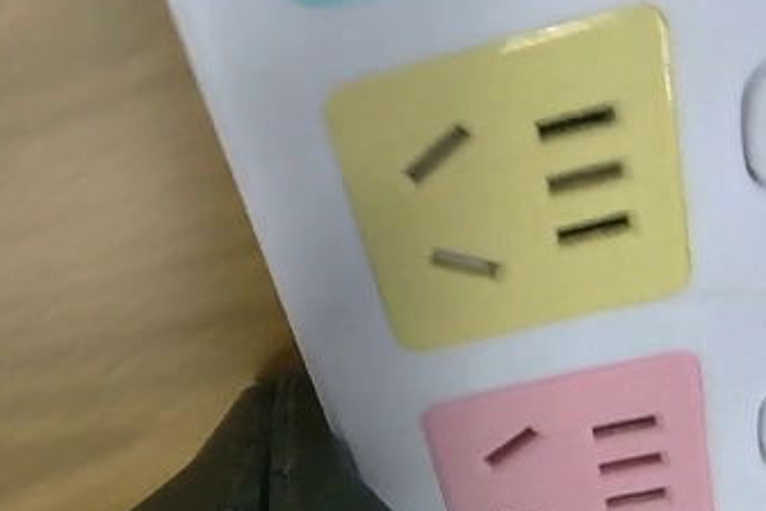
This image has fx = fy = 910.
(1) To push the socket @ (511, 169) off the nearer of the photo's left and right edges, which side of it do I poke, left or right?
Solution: Left.
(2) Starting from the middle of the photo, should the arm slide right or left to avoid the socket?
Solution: Left.
